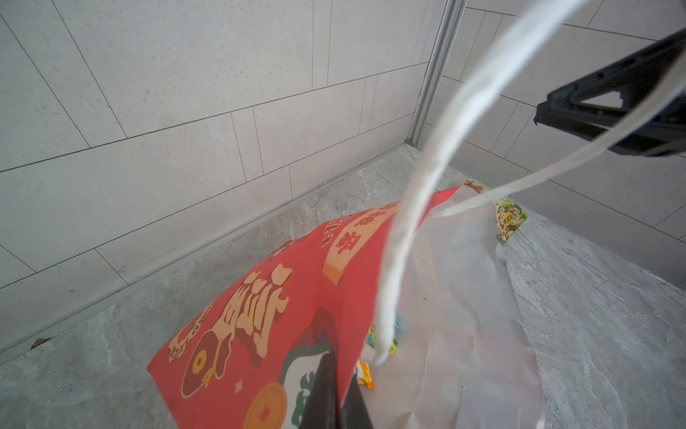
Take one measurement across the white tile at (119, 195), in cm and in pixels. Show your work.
Physical size ≈ 12.1 cm
Opposite edges: (106, 144), (129, 231)
Size in pixels = √((129 − 106)² + (231 − 144)²) = 90 px
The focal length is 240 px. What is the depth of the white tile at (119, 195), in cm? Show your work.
Depth = focal length × physical size ÷ size in pixels = 240 × 12.1 ÷ 90 = 32.3 cm
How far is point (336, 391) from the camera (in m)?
0.074
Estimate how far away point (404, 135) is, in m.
0.773
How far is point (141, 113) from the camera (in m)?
0.303
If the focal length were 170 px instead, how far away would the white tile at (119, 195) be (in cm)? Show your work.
Depth = focal length × physical size ÷ size in pixels = 170 × 12.1 ÷ 90 = 22.9 cm
